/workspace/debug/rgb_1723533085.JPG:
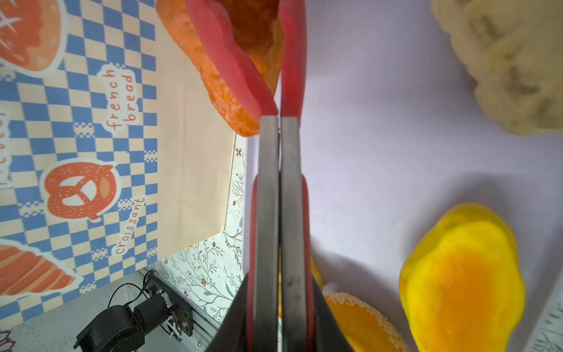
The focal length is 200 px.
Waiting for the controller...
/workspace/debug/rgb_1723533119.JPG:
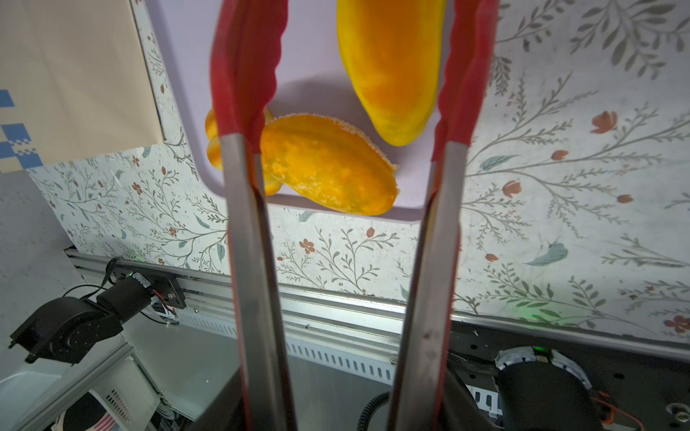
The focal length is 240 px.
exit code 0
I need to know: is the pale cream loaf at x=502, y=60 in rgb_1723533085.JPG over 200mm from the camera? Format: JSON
{"value": false}
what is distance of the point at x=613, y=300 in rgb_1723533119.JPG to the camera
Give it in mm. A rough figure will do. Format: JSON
{"value_mm": 178}
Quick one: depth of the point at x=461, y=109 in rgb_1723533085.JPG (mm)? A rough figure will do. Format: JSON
{"value_mm": 143}
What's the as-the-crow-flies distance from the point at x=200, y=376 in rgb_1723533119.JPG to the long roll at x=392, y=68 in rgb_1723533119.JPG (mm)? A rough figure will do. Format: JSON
{"value_mm": 722}
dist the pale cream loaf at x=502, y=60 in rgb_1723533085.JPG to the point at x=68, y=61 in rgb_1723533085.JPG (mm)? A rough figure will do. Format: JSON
{"value_mm": 268}
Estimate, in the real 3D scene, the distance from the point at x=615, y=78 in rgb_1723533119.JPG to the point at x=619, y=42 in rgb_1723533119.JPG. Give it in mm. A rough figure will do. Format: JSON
{"value_mm": 16}
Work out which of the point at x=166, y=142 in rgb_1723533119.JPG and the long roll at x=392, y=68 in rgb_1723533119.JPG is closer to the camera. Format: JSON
{"value": "long roll at x=392, y=68 in rgb_1723533119.JPG"}
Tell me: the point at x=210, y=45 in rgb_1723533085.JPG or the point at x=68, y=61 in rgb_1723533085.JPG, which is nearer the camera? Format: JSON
{"value": "point at x=210, y=45 in rgb_1723533085.JPG"}
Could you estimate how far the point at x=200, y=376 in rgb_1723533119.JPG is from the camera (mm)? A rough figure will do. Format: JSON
{"value_mm": 570}
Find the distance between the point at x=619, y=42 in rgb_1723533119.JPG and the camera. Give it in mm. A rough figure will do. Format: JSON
{"value_mm": 129}
